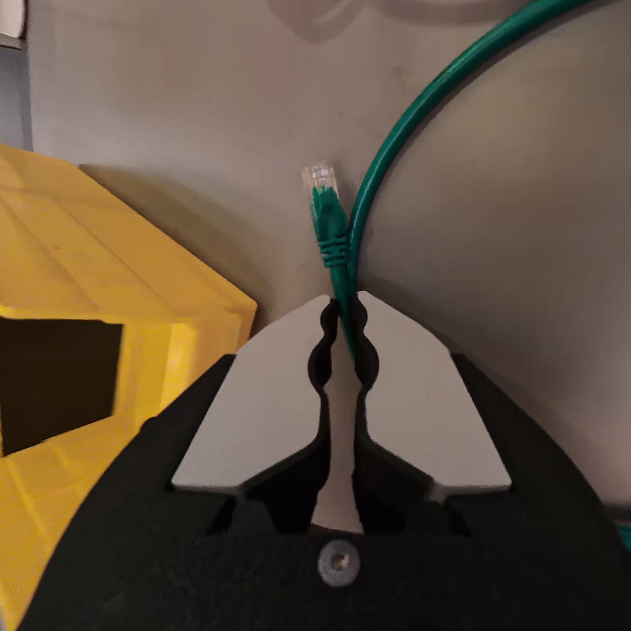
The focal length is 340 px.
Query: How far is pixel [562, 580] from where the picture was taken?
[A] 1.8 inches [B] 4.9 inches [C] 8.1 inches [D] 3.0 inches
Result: A
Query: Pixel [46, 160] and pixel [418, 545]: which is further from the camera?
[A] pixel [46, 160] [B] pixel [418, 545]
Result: A
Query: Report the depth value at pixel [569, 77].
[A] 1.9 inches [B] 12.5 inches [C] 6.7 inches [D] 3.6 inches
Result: D
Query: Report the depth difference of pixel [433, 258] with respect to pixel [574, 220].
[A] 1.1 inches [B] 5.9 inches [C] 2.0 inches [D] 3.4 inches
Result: A
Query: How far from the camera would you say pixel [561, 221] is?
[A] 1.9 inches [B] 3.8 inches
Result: B
